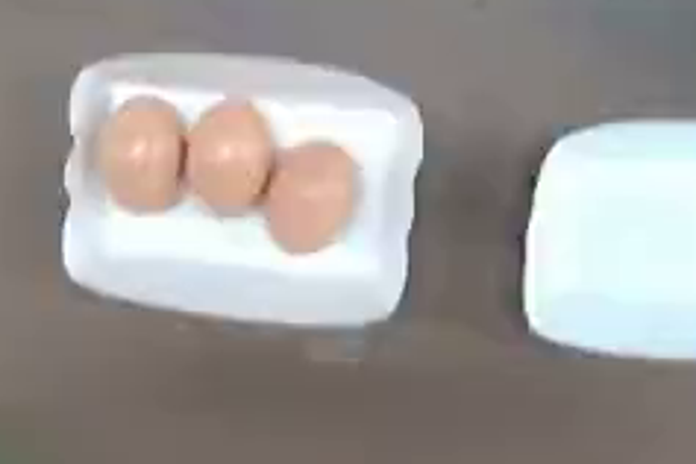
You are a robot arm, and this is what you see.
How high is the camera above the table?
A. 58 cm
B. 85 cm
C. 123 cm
A
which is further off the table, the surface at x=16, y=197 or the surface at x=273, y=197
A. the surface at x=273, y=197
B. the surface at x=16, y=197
A
